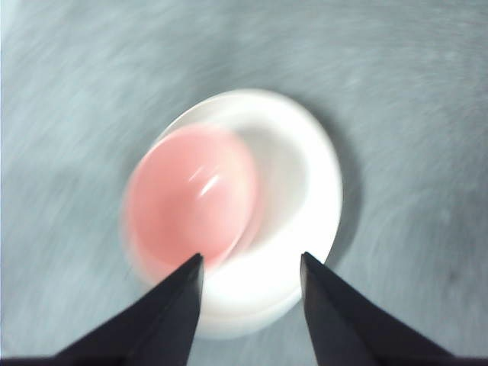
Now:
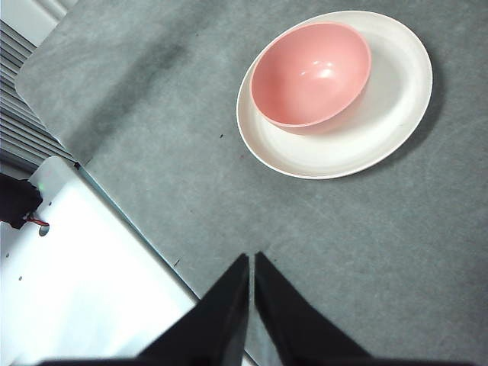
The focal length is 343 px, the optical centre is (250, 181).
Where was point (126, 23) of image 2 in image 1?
[8, 152]
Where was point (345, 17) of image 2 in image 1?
[220, 101]
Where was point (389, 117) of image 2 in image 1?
[302, 218]
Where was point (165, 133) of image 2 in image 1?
[66, 287]
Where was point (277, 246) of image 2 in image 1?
out of view
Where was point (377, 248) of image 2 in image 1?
out of view
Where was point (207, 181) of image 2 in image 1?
hidden
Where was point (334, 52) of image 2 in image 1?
[213, 156]
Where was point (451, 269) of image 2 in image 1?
out of view
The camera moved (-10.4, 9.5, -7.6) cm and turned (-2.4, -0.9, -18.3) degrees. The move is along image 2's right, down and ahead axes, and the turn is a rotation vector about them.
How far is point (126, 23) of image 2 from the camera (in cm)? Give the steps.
In image 1: (8, 152)
Lens distortion: small
Corrected for the turn = (8, 152) rotated by (2.4, 0.9, 18.3) degrees = (37, 64)
Disparity in x = 37 − 126 = -89 px
Pixels from centre = 37 − 250 = -213 px
Depth = (focal length × move right − pixels from centre × move ahead) / disparity = (343 × (-10.4) − (-213) × (-7.6)) / (-89) = (-3567.2 − 1618.8) / (-89) = -5186 / (-89) = 58.3 cm
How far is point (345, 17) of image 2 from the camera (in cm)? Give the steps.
In image 1: (220, 101)
Lens distortion: small
Corrected for the turn = (220, 101) rotated by (2.4, 0.9, 18.3) degrees = (254, 81)
Disparity in x = 254 − 345 = -91 px
Pixels from centre = 254 − 250 = 4 px
Depth = (focal length × move right − pixels from centre × move ahead) / disparity = (343 × (-10.4) − 4 × (-7.6)) / (-91) = (-3567.2 − (-30.4)) / (-91) = -3536.8 / (-91) = 38.9 cm
